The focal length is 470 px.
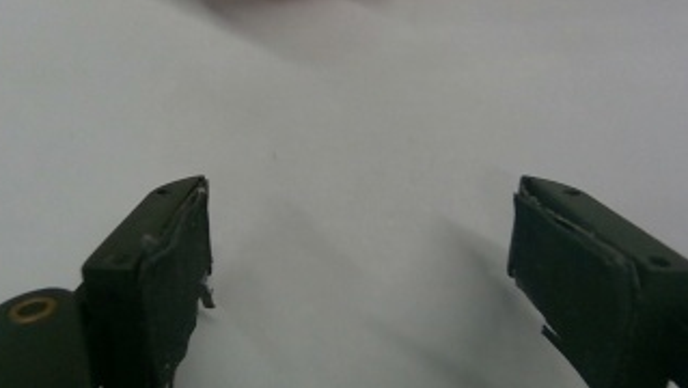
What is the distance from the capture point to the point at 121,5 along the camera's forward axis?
0.153m

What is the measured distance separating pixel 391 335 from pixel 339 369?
0.015 metres

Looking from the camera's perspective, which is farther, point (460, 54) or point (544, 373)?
point (460, 54)

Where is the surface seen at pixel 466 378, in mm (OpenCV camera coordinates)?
(28, 42, 109)

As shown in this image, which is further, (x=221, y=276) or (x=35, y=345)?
(x=221, y=276)

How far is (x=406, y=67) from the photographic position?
0.147 metres

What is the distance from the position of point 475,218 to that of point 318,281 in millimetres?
45

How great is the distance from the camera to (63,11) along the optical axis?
0.496ft

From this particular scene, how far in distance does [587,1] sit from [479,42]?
46 millimetres

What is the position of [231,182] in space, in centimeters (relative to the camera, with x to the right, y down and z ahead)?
(-3.1, -0.3, 12.6)

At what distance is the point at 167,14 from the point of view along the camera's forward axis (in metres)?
0.152

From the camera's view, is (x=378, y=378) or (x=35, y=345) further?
(x=378, y=378)

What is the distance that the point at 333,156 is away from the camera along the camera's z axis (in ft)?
0.433

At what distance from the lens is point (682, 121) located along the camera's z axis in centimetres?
14.5

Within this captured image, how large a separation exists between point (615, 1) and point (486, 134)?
0.080 metres

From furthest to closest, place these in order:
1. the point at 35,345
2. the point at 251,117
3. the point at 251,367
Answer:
the point at 251,117 → the point at 251,367 → the point at 35,345

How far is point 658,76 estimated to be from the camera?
15.2 centimetres

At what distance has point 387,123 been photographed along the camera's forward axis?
0.452 feet

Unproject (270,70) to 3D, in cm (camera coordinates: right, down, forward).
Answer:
(-2.3, -3.9, 14.4)

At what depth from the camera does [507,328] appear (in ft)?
0.378

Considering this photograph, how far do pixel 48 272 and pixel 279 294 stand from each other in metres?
0.058

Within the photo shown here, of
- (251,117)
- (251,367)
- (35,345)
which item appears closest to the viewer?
(35,345)
